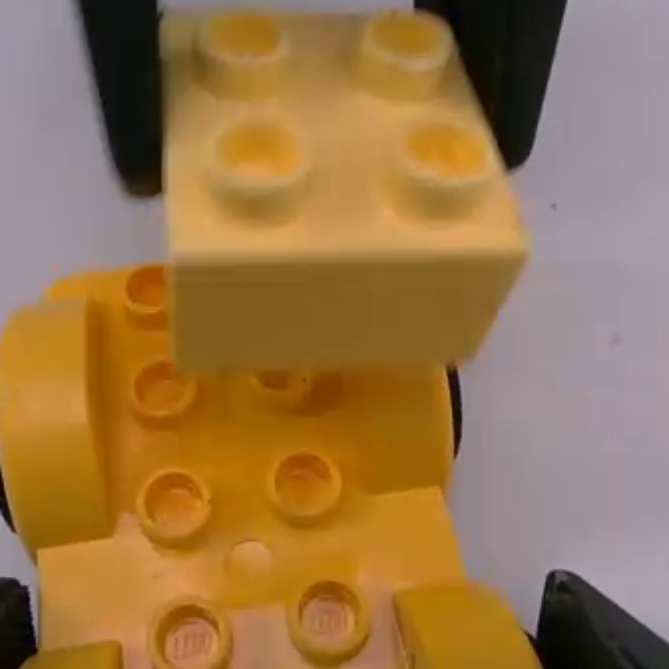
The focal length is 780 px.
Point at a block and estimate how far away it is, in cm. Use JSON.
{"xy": [347, 231], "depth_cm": 6.6}
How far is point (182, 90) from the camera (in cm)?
7.3
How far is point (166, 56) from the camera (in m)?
0.08
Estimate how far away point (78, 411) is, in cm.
9.1
